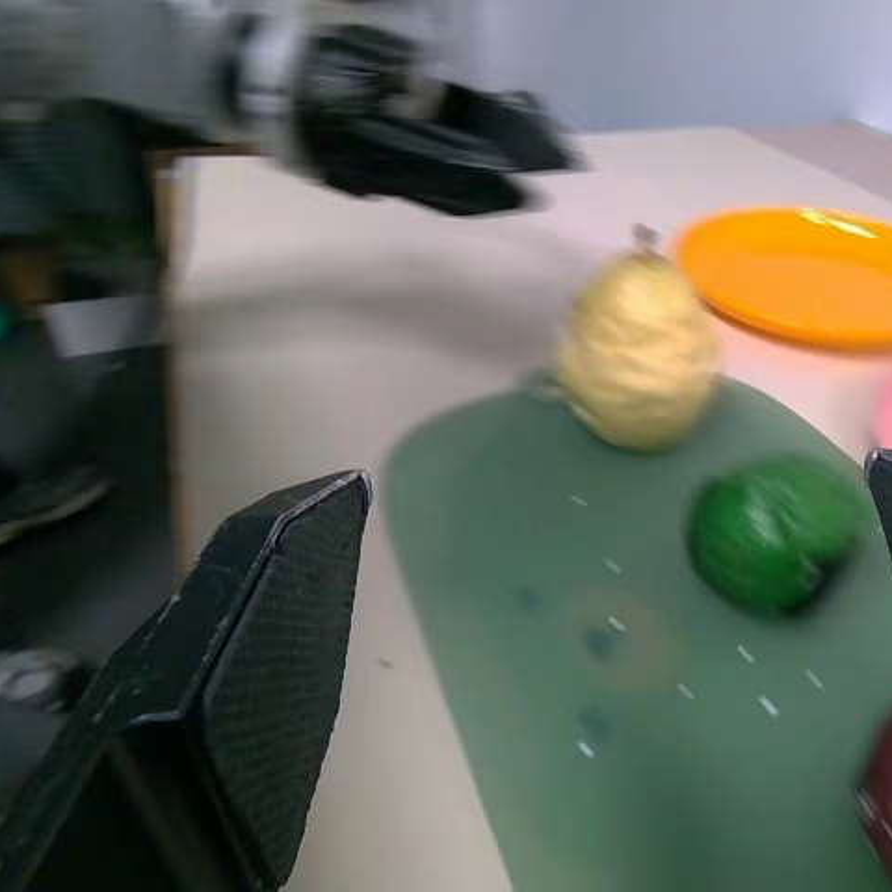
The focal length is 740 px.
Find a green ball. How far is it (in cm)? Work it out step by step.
Pixel: (777, 521)
Edge pixels: (716, 592), (825, 463)
Size in pixels = √((825 - 716)² + (592 - 463)²) = 169 px
True size ≈ 5.9 cm
Distance from the camera = focal length × true size / size in pixels = 740 × 5.9 / 169 = 25.8 cm
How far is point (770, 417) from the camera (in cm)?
37.0
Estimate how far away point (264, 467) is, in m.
0.330
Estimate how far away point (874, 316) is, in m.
0.463
